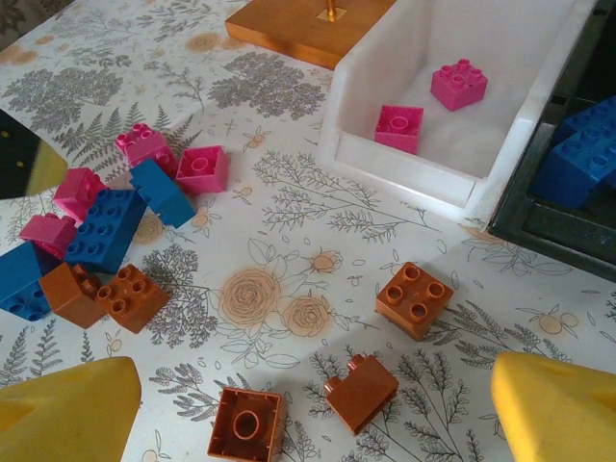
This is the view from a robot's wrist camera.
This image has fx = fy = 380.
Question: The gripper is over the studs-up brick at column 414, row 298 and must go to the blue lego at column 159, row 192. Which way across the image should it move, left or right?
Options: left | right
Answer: left

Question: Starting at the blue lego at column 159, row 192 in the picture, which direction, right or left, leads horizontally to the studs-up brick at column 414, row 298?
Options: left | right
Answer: right

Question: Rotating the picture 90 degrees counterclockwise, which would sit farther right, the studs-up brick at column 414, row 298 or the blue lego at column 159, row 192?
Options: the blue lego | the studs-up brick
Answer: the studs-up brick

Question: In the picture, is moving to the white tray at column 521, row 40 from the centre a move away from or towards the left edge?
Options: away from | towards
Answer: away from

